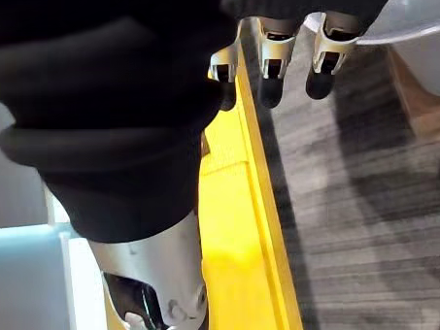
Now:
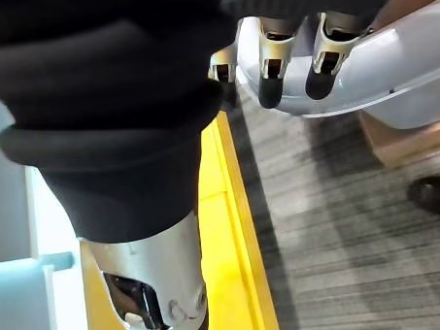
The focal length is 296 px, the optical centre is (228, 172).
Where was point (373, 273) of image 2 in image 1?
[395, 252]
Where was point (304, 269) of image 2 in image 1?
[322, 245]
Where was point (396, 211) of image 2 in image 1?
[425, 189]
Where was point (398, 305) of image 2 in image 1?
[420, 285]
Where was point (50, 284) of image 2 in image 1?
[66, 251]
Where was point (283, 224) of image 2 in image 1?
[301, 200]
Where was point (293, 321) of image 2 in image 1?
[308, 297]
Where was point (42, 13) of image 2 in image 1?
on the gripper
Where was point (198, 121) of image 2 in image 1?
on the gripper
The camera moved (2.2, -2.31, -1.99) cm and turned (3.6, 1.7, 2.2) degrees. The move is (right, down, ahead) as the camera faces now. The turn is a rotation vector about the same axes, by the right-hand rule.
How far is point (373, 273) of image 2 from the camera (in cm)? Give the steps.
In image 1: (395, 252)
Lens distortion: small
Without the rotation = (395, 252) rotated by (-3.6, -1.7, -2.2) degrees = (390, 264)
Shift in x = 390 − 373 = 17 px
Pixels from centre = 390 − 228 = 162 px
Depth = (focal length × move right − pixels from centre × move ahead) / shift = (296 × 2.2 − 162 × (-1.99)) / 17 = (651.2 − (-322.38)) / 17 = 973.58 / 17 = 57.3 cm
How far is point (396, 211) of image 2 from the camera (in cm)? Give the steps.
In image 1: (425, 189)
Lens distortion: small
Without the rotation = (425, 189) rotated by (-3.6, -1.7, -2.2) degrees = (414, 200)
Shift in x = 414 − 396 = 18 px
Pixels from centre = 414 − 228 = 186 px
Depth = (focal length × move right − pixels from centre × move ahead) / shift = (296 × 2.2 − 186 × (-1.99)) / 18 = (651.2 − (-370.14)) / 18 = 1021.34 / 18 = 56.7 cm
